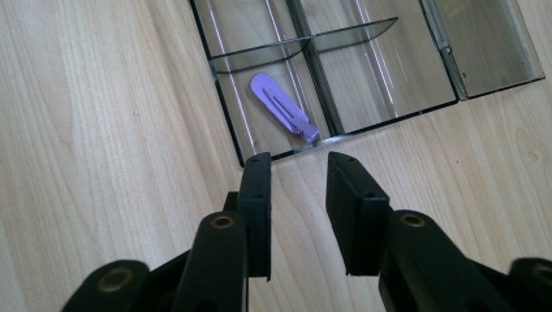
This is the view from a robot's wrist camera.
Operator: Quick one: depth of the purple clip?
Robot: 6.9 inches
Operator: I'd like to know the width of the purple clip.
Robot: 0.6 inches
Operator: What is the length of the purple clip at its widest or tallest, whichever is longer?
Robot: 2.2 inches
